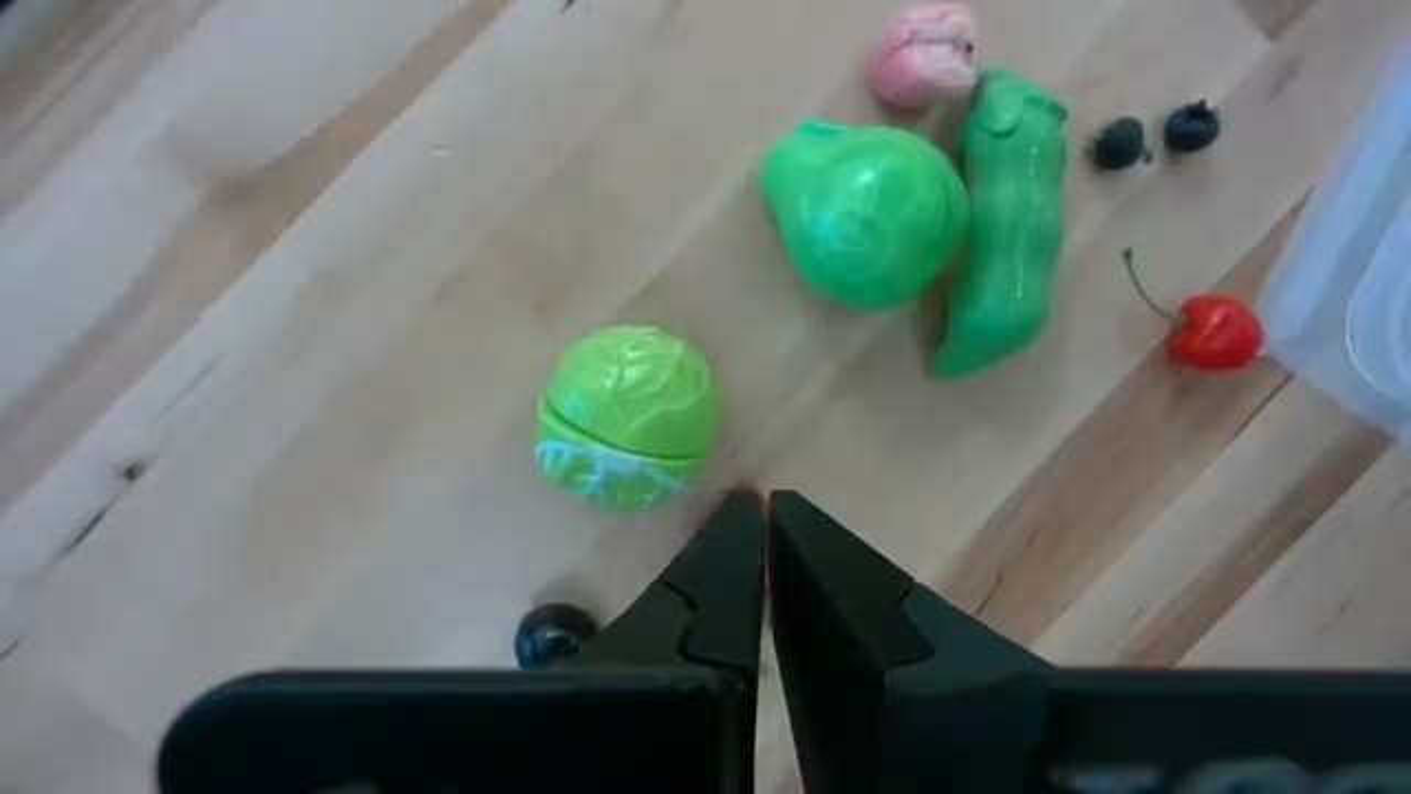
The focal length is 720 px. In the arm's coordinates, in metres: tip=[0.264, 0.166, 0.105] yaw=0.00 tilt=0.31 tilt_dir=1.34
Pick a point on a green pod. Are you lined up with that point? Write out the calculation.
Green pod: pixel (1004, 221)
Spot straight below the gripper: (718, 446)
Gap right in the picture ≈ 0.080 m
Gap up in the picture ≈ 0.066 m
Picture right, in the arm's axes = (cos(yaw), sin(yaw)) = (cos(0.00), sin(0.00)) = (1.000, 0.000)
Picture up, in the arm's axes = (-sin(yaw), cos(yaw)) = (0.000, 1.000)
Move = gap right · picture right + gap up · picture up = 0.080 · (1.000, 0.000) + 0.066 · (0.000, 1.000) = (0.080, 0.066) m
Target = tip + move = (0.264, 0.166) + (0.080, 0.066) = (0.344, 0.232) m
Length of the move = √(0.080² + 0.066²) = 0.104 m
Lined up (within 0.02 m)? 0.104 ≥ 0.02, so no
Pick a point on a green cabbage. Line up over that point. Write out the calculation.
Green cabbage: pixel (629, 415)
Spot straight below the gripper: (718, 446)
Gap right in the picture ≈ -0.026 m
Gap up in the picture ≈ 0.012 m
Picture right, in the arm's axes = (cos(yaw), sin(yaw)) = (cos(0.00), sin(0.00)) = (1.000, 0.000)
Picture up, in the arm's axes = (-sin(yaw), cos(yaw)) = (0.000, 1.000)
Move = gap right · picture right + gap up · picture up = -0.026 · (1.000, 0.000) + 0.012 · (0.000, 1.000) = (-0.026, 0.012) m
Target = tip + move = (0.264, 0.166) + (-0.026, 0.012) = (0.238, 0.178) m
Length of the move = √((-0.026)² + 0.012²) = 0.029 m
Lined up already (within 0.02 m)? 0.029 ≥ 0.02, so no
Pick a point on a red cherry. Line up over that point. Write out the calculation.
Red cherry: pixel (1213, 331)
Spot straight below the gripper: (718, 446)
Gap right in the picture ≈ 0.152 m
Gap up in the picture ≈ 0.035 m
Picture right, in the arm's axes = (cos(yaw), sin(yaw)) = (cos(0.00), sin(0.00)) = (1.000, 0.000)
Picture up, in the arm's axes = (-sin(yaw), cos(yaw)) = (0.000, 1.000)
Move = gap right · picture right + gap up · picture up = 0.152 · (1.000, 0.000) + 0.035 · (0.000, 1.000) = (0.152, 0.035) m
Target = tip + move = (0.264, 0.166) + (0.152, 0.035) = (0.416, 0.201) m
Length of the move = √(0.152² + 0.035²) = 0.156 m
Lined up already (within 0.02 m)? 0.156 ≥ 0.02, so no
